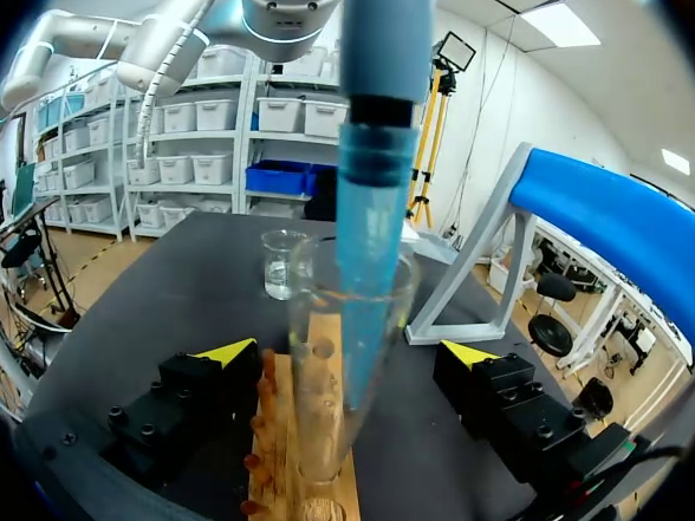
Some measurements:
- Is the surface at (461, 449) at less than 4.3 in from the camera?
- nope
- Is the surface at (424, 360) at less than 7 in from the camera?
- nope
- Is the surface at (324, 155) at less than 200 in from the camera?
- yep
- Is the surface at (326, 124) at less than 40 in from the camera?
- nope
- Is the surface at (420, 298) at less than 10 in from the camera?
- nope
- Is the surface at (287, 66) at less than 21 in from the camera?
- nope
